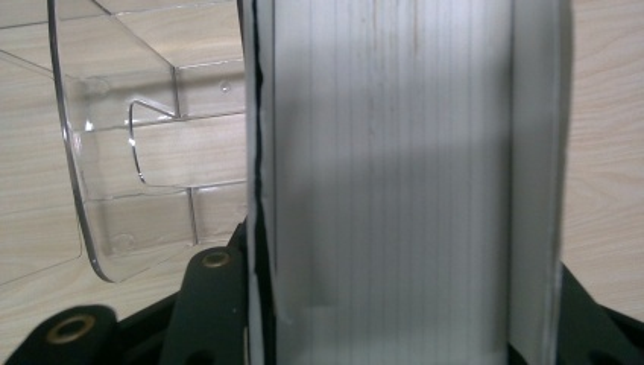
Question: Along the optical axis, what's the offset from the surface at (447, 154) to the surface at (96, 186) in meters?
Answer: Approximately 0.196 m.

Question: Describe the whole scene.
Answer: A large grey-white object with fine lengthwise lines and raised sides fills the middle of the view, between dark gripper parts at the bottom. To its left is a clear plastic holder or tray with a cutout. Both are seen against a pale wood-grain surface.

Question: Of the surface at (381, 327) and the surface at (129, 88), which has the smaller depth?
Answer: The surface at (381, 327).

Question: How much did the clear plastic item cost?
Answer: The photo can't show what it cost.

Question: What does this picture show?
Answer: It shows a close-up of a pale, finely lined object at a dark gripper, with a clear plastic holder or tray beside it on a light wood-grain surface.

